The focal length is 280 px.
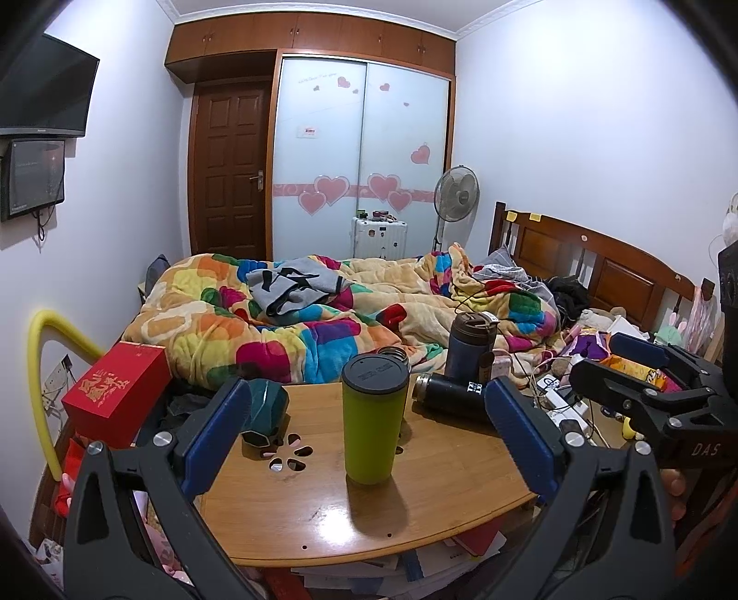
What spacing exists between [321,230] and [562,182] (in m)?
1.834

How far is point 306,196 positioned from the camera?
2167 mm

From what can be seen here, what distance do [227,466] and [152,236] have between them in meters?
2.279

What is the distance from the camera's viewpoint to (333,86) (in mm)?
1825

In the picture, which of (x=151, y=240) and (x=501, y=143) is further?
(x=151, y=240)

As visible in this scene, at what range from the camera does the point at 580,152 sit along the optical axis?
3.383 feet

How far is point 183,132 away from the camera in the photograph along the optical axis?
6.683 feet

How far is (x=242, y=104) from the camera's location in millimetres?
2119

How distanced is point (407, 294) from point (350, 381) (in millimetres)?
833

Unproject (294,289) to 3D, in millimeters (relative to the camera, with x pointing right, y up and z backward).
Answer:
(-252, 32, -925)

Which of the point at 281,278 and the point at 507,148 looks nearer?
the point at 281,278

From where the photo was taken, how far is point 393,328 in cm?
87.4

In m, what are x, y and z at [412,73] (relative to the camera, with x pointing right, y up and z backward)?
(0.374, 1.974, -1.888)

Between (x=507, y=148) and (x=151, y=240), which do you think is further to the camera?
(x=151, y=240)

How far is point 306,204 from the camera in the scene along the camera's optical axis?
86.23 inches

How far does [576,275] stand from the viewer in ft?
3.904

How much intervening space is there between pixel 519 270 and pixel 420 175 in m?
1.614

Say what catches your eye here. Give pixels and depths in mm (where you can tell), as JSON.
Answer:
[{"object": "colourful quilt", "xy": [286, 323]}, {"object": "wooden table", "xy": [443, 503], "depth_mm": 286}, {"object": "green cup", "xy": [374, 420], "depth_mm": 255}]
